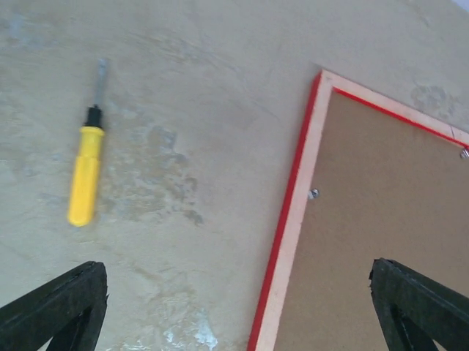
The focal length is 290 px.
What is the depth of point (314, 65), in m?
0.324
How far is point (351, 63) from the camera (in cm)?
33.7
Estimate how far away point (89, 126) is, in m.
0.239
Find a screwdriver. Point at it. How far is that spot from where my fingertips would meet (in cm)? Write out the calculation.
Where the fingertips would meet: at (239, 277), depth ~ 9.5 cm
Screwdriver: at (80, 208), depth ~ 22.7 cm
Ahead = object depth - fingertip depth = 22.7 - 9.5 = 13.2 cm
Right of the fingertips ~ -12.4 cm
Down from the fingertips ~ -0.8 cm
Total distance = sqrt(ahead**2 + right**2 + down**2) = sqrt(13.2**2 + (-12.4)**2 + (-0.8)**2) = 18.1 cm
